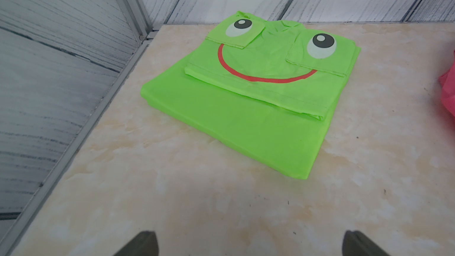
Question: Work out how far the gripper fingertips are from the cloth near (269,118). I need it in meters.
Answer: The separation between the fingertips and the cloth near (269,118) measures 0.122 m.

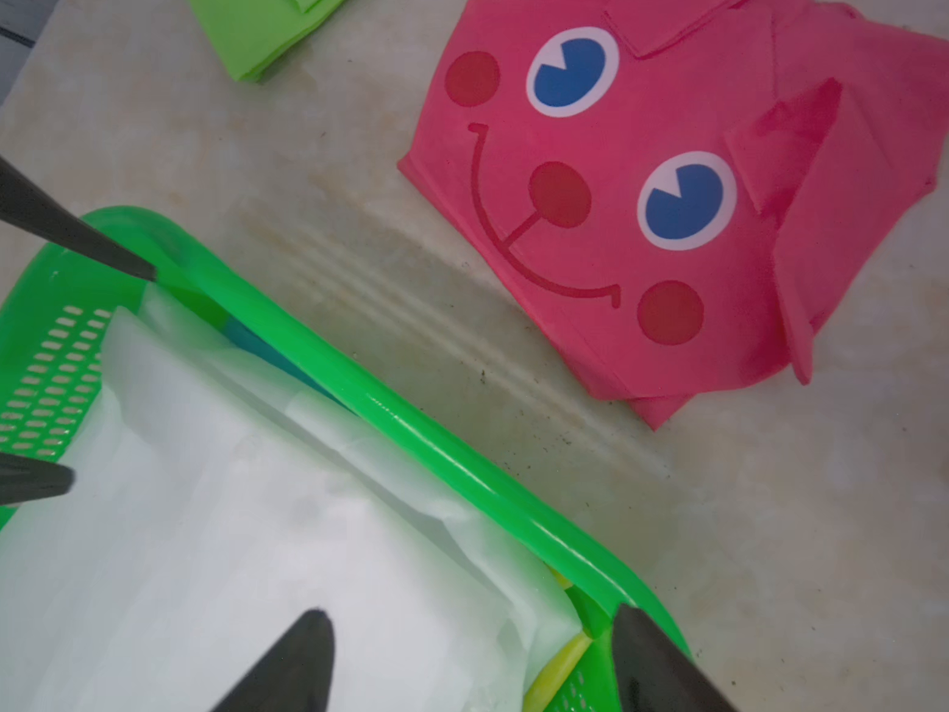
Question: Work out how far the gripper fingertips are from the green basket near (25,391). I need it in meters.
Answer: The separation between the fingertips and the green basket measures 0.287 m.

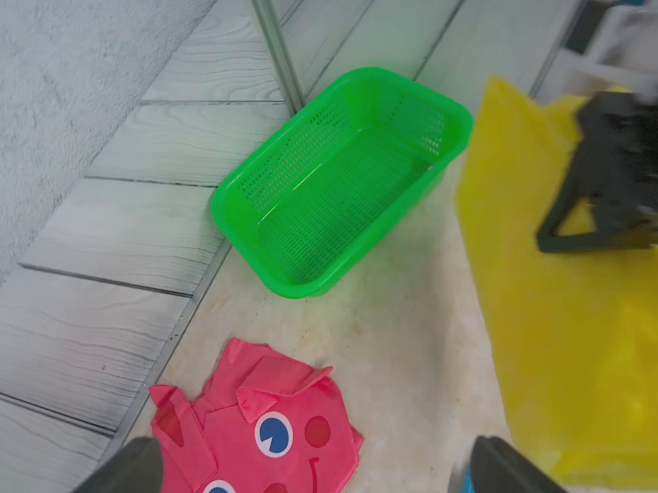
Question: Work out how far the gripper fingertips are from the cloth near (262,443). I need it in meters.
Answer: The separation between the fingertips and the cloth near (262,443) measures 0.379 m.

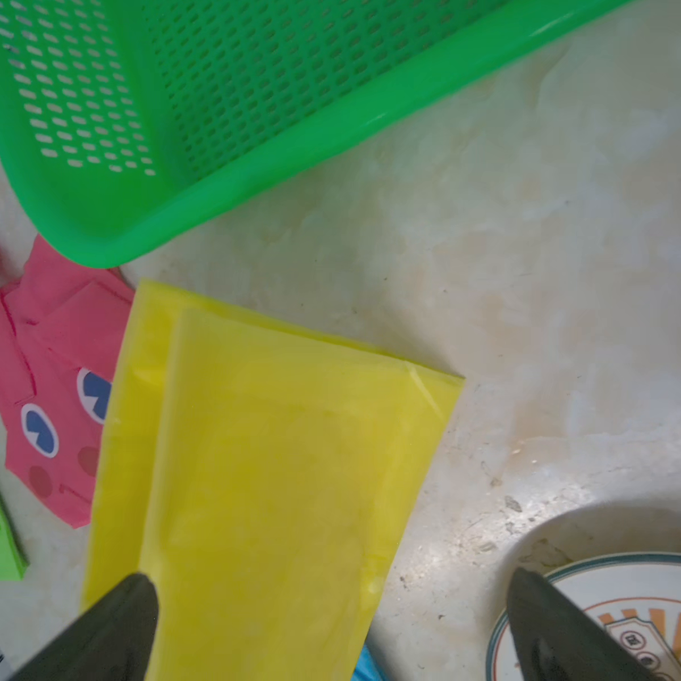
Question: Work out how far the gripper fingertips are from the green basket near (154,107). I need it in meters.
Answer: The separation between the fingertips and the green basket measures 0.299 m.

